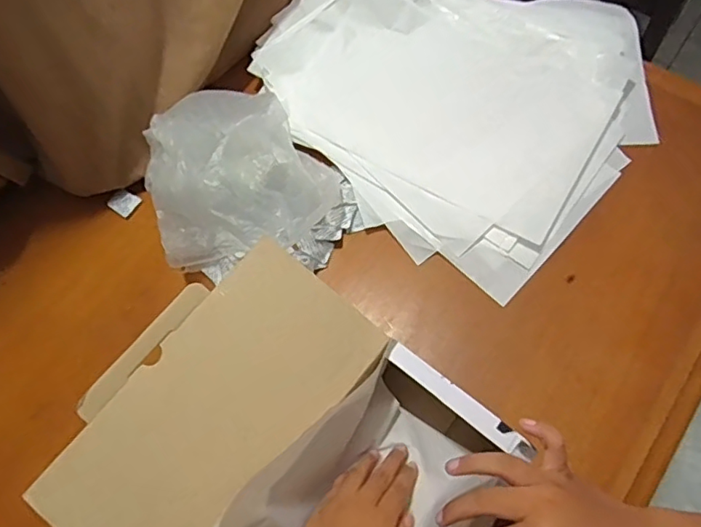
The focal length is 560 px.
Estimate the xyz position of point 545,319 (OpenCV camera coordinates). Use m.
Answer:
(0.203, 0.059, 0.579)

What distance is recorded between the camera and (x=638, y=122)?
652 millimetres

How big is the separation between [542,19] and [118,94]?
506mm

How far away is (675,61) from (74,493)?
178.3 cm

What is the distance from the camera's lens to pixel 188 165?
1.752 feet

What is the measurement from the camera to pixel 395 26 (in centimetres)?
69.8

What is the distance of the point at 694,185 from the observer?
625 millimetres

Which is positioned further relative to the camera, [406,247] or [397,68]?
[397,68]

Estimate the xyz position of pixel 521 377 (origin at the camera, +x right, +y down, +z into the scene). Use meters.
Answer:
(0.172, 0.115, 0.559)

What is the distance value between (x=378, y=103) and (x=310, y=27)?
0.427 feet

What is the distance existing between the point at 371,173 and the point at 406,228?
0.077m

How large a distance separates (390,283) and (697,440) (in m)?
0.969

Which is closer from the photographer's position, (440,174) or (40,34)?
(40,34)

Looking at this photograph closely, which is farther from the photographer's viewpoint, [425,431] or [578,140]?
[578,140]

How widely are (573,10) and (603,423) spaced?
1.625 feet

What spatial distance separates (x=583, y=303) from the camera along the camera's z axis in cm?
58.4

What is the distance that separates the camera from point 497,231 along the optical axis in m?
0.603

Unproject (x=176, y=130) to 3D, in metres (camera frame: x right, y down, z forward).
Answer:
(-0.176, -0.134, 0.562)

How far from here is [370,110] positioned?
2.192 feet

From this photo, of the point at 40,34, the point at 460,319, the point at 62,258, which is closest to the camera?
the point at 40,34

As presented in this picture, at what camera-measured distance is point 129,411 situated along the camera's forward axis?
0.447 m

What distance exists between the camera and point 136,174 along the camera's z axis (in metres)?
0.640

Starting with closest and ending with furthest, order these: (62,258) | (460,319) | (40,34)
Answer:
1. (40,34)
2. (460,319)
3. (62,258)
